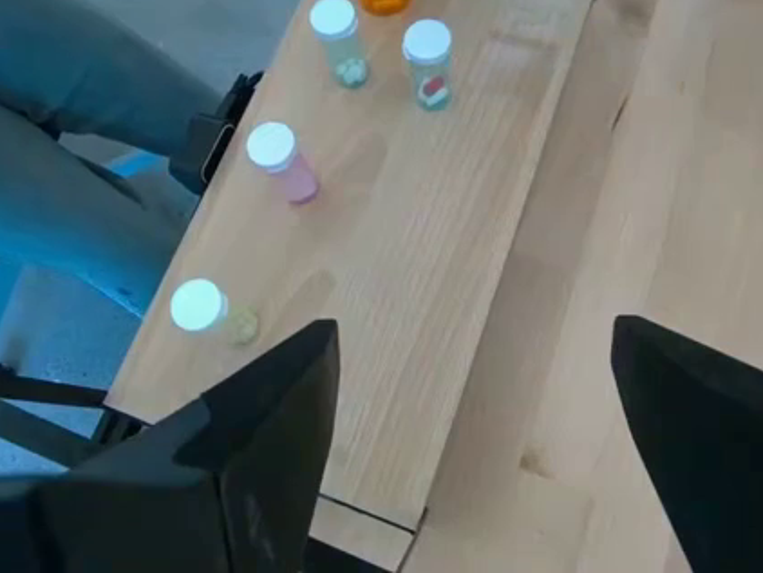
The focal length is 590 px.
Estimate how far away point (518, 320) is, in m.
0.384
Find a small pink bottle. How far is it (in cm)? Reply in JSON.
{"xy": [272, 145], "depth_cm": 31.5}
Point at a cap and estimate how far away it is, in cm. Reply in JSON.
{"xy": [427, 33], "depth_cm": 33.0}
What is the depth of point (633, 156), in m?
0.412
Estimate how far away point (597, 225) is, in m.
0.399
